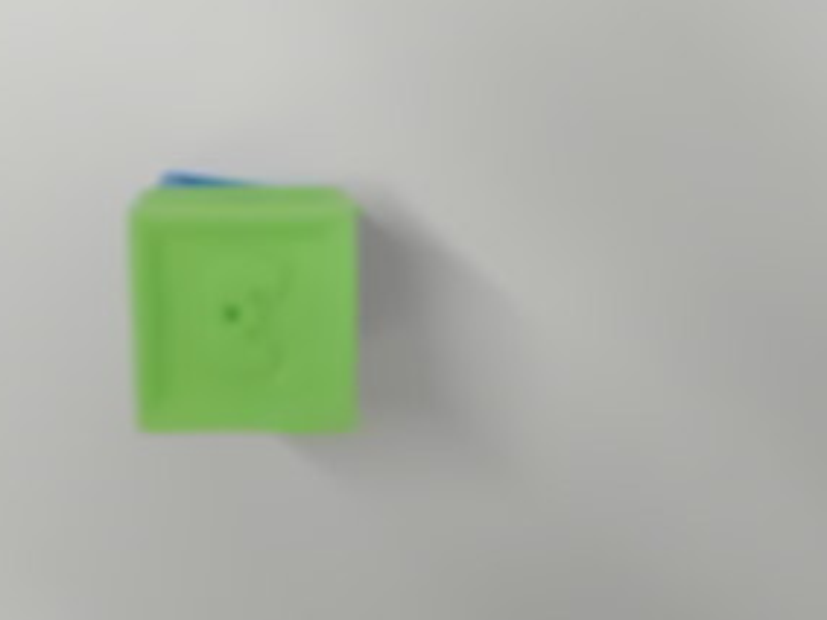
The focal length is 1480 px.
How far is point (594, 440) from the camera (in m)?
0.474
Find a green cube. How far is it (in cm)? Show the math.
Pixel: (246, 273)
Edge pixels: (135, 310), (355, 310)
Size in pixels = 355 - 135 = 220 px
Actual size ≈ 5.4 cm
Depth = focal length · actual size / size in pixels = 1480 · 5.4 / 220 = 36.3 cm
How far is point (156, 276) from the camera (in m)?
0.356
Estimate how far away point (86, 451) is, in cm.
47.5
